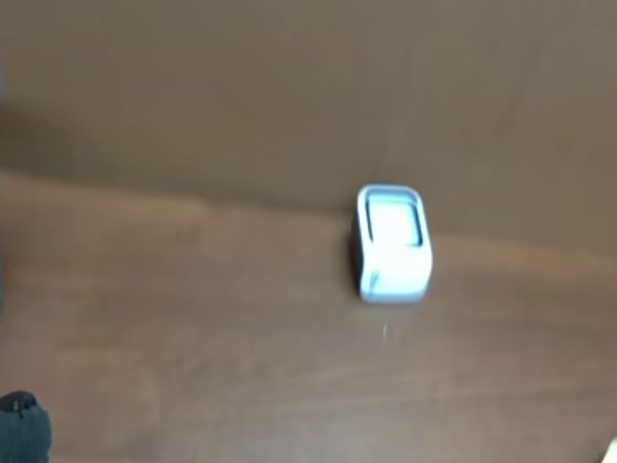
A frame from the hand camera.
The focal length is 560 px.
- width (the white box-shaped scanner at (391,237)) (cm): 9.4
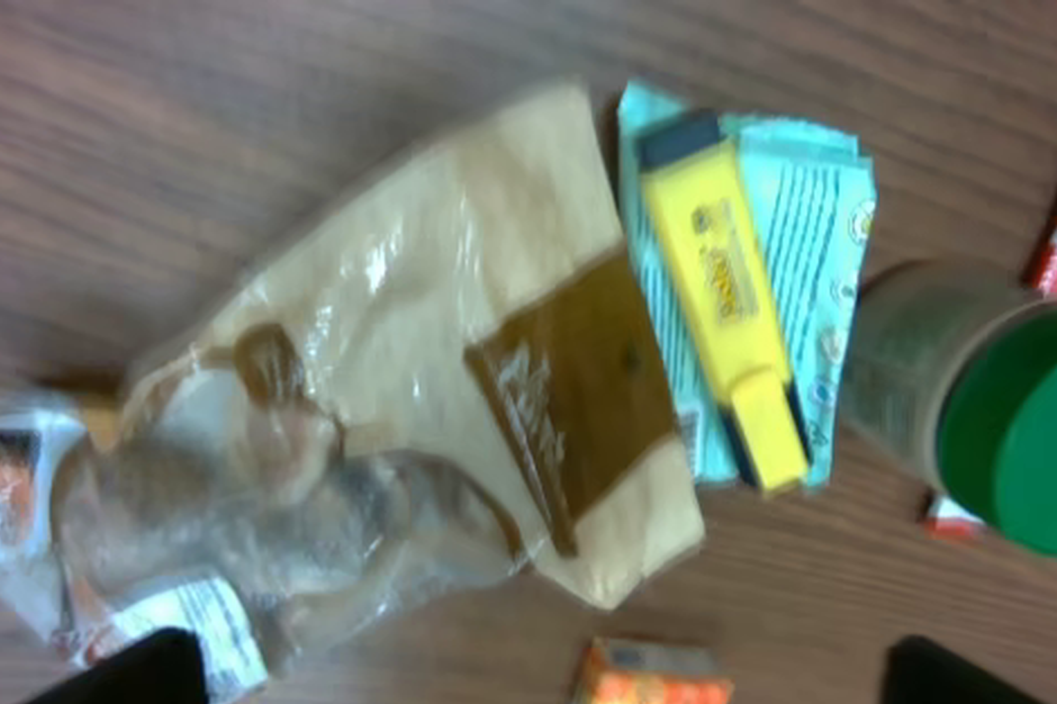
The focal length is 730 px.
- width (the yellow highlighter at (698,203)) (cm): 2.5
